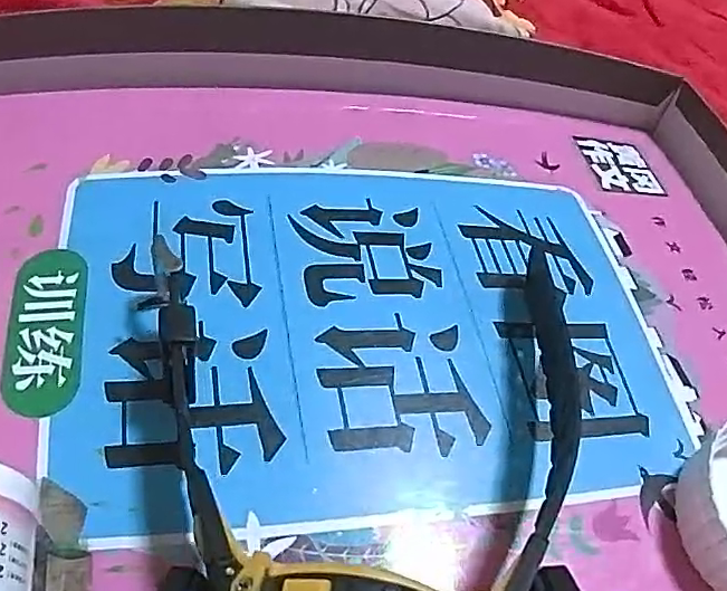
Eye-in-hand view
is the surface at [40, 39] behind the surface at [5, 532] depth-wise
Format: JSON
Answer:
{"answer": true}
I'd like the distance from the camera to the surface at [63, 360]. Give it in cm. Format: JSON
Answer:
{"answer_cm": 14.9}
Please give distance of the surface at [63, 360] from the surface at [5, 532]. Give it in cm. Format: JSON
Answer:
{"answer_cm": 5.6}
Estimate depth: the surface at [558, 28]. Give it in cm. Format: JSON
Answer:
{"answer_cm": 34.3}
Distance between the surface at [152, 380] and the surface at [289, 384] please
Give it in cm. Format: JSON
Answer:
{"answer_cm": 3.2}
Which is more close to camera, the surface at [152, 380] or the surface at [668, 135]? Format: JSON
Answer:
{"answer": "surface at [152, 380]"}
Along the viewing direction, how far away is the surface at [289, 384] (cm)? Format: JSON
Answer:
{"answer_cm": 15.6}
